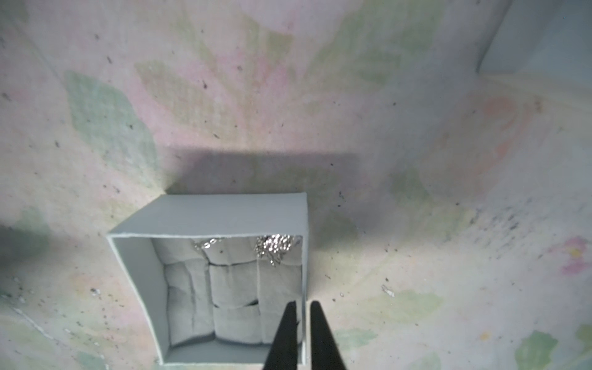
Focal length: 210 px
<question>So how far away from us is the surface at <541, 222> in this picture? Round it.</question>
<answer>11 centimetres</answer>
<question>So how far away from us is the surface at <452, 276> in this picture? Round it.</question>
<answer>12 centimetres</answer>
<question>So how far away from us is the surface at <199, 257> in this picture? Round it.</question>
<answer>11 centimetres</answer>
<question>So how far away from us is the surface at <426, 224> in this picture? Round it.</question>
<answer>11 centimetres</answer>
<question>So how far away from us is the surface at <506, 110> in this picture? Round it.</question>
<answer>9 centimetres</answer>
